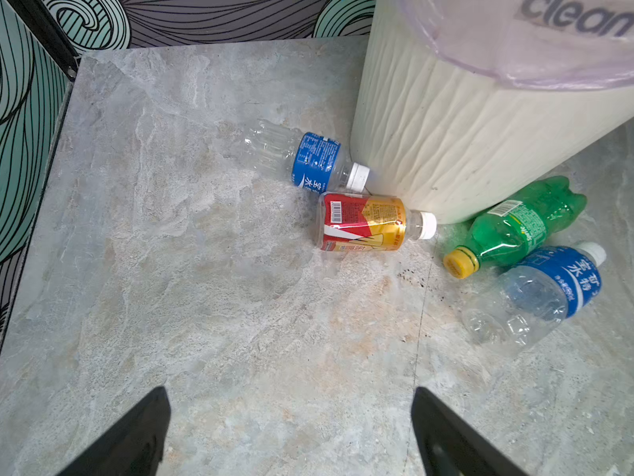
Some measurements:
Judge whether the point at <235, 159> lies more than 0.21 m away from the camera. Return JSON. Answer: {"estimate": true}
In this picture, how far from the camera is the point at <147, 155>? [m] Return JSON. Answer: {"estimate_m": 0.366}
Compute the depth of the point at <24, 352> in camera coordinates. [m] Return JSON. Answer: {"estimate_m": 0.259}
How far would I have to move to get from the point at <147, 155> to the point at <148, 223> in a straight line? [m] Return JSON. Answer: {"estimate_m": 0.104}
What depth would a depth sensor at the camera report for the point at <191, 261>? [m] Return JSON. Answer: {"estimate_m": 0.316}
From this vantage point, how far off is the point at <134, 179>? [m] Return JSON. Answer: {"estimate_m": 0.350}
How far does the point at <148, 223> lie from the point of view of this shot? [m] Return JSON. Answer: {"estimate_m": 0.329}
